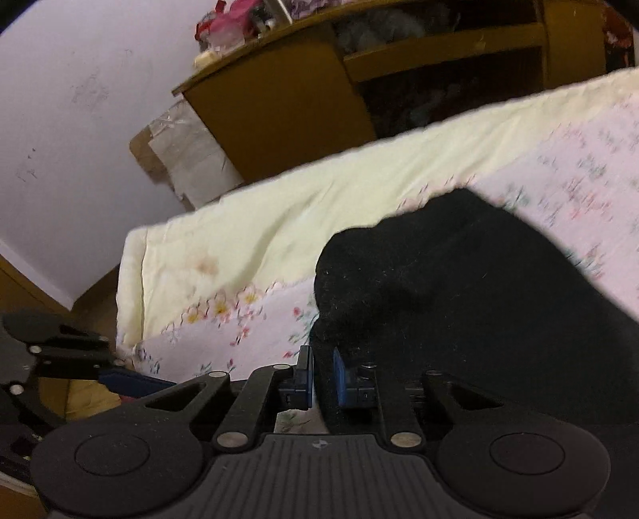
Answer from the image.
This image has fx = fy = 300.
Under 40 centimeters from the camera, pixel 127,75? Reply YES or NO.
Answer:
NO.
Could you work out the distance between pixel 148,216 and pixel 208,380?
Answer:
146 centimeters.
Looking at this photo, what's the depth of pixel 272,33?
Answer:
44 centimeters.
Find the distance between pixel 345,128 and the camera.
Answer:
65 centimeters.
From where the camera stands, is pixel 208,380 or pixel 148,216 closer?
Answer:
Pixel 208,380.
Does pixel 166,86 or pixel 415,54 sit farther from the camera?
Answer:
Pixel 166,86.
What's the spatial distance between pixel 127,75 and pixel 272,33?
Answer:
78 centimeters.
